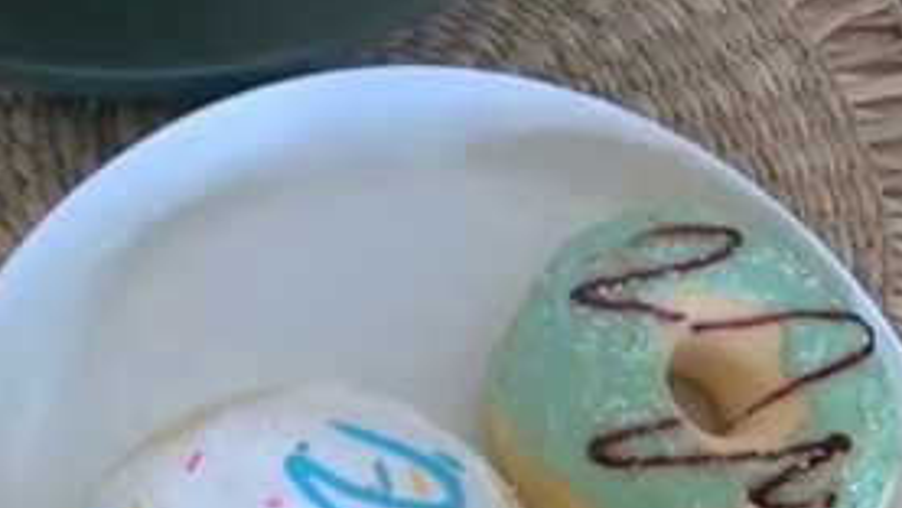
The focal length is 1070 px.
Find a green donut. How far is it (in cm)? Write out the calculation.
Pixel: (678, 291)
Edge pixels: (492, 396), (882, 376)
Span in pixels = √((882 - 492)² + (396 - 376)²) = 391 px
Actual span ≈ 7.7 cm
Distance from the camera = focal length · actual span / span in pixels = 1070 · 7.7 / 391 = 21.1 cm
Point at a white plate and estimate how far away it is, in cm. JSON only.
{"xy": [310, 239], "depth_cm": 21.6}
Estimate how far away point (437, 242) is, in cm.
22.5
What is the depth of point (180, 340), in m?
0.202
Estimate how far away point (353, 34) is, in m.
0.212
